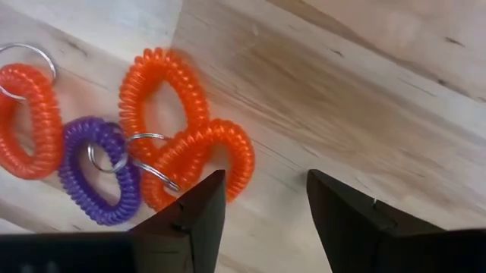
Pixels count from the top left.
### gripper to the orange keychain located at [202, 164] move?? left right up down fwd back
30 mm left, then 5 mm up, then 5 mm forward

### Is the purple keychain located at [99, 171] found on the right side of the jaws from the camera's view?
No

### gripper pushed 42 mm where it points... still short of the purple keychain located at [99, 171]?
No

